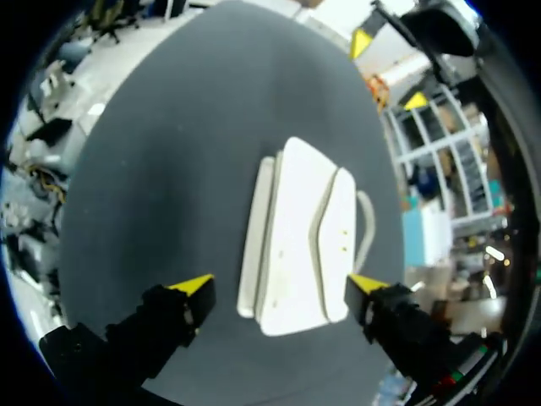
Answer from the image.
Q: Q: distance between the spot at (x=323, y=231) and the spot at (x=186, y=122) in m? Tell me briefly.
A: Around 0.212 m.
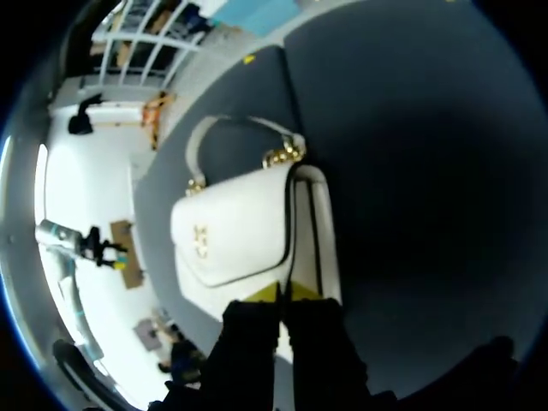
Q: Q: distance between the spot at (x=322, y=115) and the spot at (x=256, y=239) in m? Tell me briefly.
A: Around 0.108 m.
